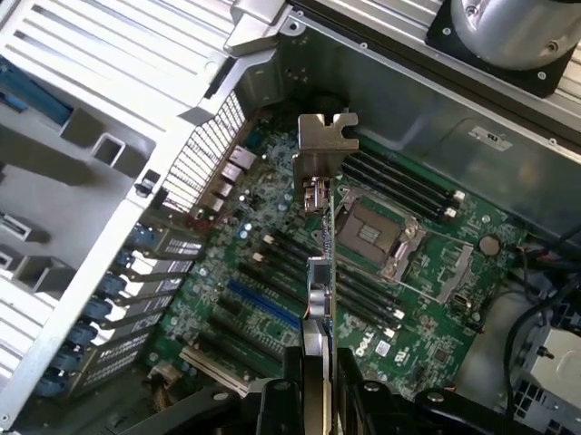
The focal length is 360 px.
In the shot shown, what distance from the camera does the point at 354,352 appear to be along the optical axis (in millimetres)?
355

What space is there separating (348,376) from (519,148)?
0.759 ft

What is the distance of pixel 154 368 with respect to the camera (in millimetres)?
341

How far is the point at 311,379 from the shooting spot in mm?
115

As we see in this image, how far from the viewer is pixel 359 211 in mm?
373

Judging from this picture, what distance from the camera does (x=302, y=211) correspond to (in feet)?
1.221

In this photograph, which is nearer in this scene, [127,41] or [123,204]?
[123,204]

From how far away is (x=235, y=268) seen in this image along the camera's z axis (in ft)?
1.225

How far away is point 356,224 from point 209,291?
168 millimetres

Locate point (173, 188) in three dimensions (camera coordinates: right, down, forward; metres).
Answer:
(-0.088, -0.025, 0.272)

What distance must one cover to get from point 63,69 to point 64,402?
38.8cm

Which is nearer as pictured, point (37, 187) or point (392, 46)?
point (392, 46)

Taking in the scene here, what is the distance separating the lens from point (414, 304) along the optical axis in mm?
360

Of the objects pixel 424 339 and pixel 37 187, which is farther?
pixel 37 187

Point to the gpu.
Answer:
(320, 271)

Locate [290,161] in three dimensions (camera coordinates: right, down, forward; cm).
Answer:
(0.1, -6.5, 38.5)

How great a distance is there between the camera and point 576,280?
313mm

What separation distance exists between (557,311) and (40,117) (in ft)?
1.838
